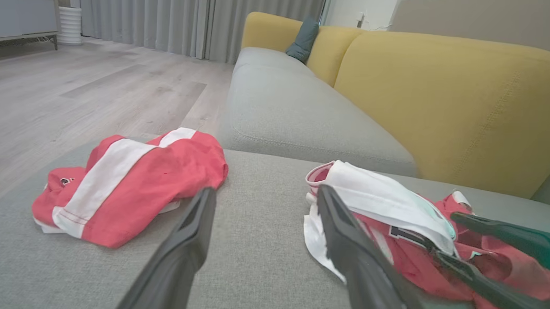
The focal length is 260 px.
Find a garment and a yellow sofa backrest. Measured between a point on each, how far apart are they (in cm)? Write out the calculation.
Garment: pixel (102, 200), depth ≈ 24.9 cm
Yellow sofa backrest: pixel (482, 103), depth ≈ 60.0 cm
Offset across the image ≈ 71.3 cm
Depth offset = 60.0 − 24.9 = 35.1 cm
Distance = √(offset across the image² + depth offset²) = √(71.3² + 35.1²) = 79.5 cm
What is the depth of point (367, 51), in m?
1.240
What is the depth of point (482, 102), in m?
0.600
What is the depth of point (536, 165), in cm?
62.6
